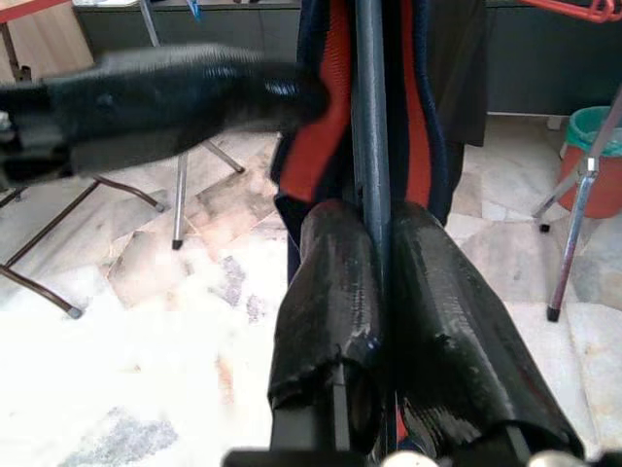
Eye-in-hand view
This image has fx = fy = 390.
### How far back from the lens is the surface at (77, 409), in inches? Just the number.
35

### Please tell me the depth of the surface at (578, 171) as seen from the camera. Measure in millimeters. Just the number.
907

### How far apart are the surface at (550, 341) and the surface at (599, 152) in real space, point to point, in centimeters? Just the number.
44

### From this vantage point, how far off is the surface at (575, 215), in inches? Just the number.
36

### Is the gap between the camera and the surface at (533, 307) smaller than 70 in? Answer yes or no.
yes

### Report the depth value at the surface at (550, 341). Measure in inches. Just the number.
36

